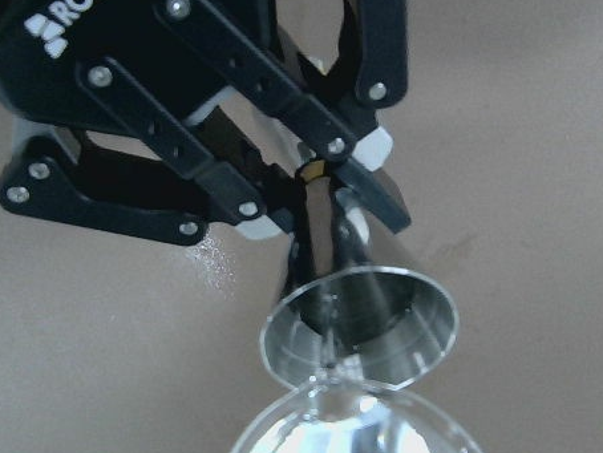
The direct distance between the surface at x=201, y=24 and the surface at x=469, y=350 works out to 300 mm.
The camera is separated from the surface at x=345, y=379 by 150 mm.
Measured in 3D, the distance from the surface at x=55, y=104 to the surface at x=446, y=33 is 233 mm.
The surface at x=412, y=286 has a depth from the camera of 157 mm.
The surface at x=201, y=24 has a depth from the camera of 135 mm.
